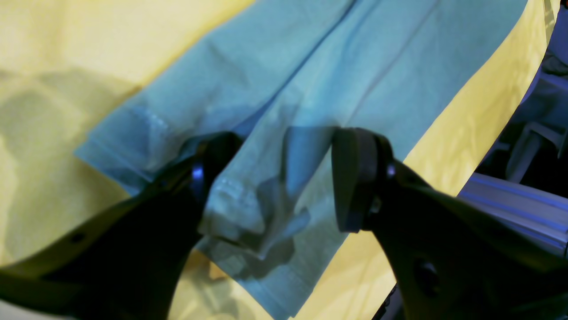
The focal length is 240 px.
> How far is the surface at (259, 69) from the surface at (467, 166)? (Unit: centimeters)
30.0
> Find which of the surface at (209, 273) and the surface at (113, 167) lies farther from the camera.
surface at (209, 273)
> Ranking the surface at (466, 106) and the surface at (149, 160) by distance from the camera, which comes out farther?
surface at (466, 106)
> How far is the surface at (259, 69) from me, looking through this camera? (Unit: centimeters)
11.1
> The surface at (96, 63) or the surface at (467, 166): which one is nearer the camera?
surface at (96, 63)
